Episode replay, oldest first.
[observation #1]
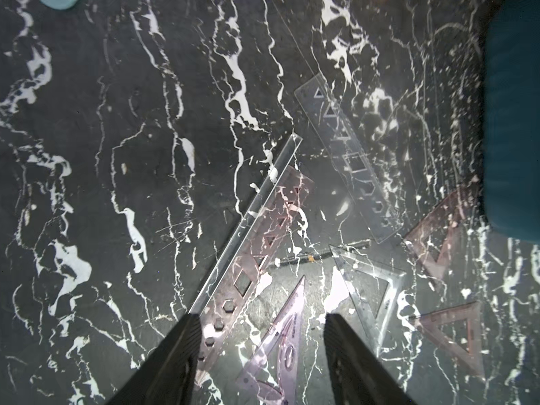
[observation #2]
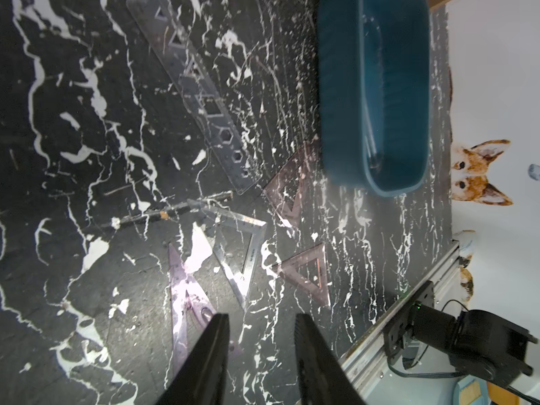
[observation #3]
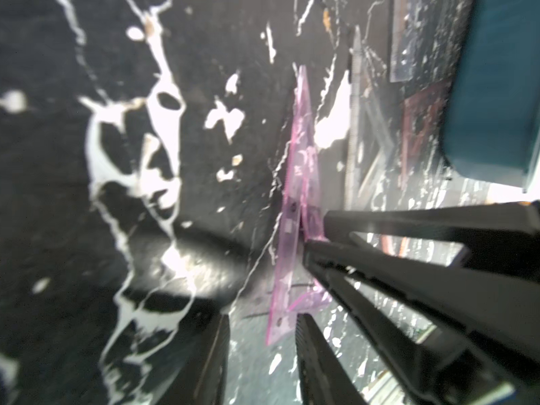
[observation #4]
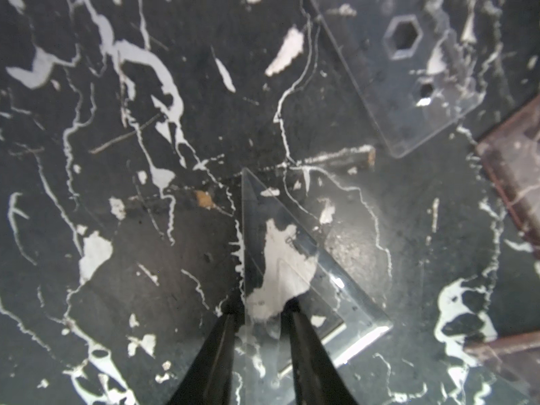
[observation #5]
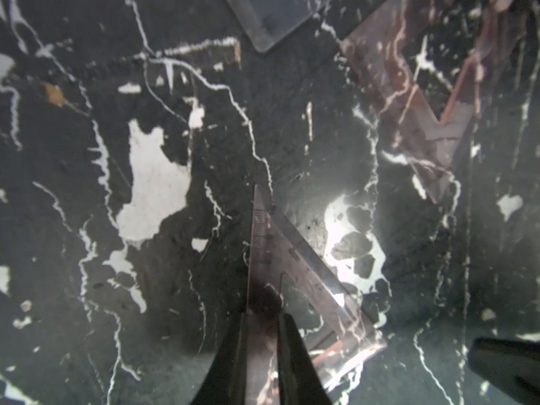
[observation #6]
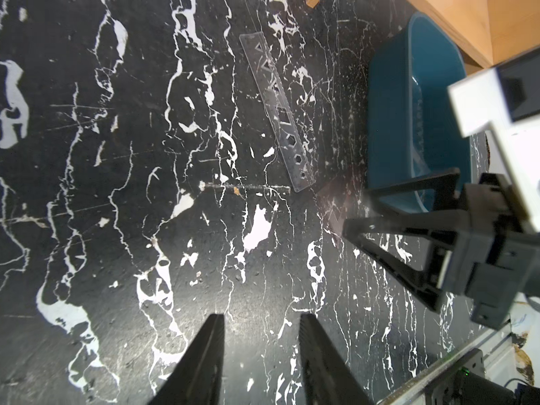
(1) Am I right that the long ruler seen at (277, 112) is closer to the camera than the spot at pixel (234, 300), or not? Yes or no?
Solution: No
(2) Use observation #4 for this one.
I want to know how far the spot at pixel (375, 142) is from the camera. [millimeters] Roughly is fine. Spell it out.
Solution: Seventy-seven millimetres
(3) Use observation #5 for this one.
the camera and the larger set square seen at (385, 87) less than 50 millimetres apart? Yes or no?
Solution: No
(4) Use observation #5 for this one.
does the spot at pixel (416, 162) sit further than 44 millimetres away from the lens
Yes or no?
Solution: Yes
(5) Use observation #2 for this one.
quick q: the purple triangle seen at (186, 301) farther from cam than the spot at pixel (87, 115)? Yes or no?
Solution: Yes
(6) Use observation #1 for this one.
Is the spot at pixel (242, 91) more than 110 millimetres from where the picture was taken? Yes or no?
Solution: Yes
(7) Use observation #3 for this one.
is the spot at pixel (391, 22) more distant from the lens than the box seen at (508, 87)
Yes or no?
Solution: No
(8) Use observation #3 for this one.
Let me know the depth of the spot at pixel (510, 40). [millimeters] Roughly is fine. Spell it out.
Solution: One hundred ninety-one millimetres
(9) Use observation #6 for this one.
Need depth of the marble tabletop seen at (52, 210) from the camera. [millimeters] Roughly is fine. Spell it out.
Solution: One hundred forty-two millimetres
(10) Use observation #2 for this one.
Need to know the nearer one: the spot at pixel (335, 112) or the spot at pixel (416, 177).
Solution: The spot at pixel (335, 112)
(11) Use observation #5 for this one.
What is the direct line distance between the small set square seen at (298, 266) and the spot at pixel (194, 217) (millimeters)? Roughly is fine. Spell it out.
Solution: Forty-five millimetres
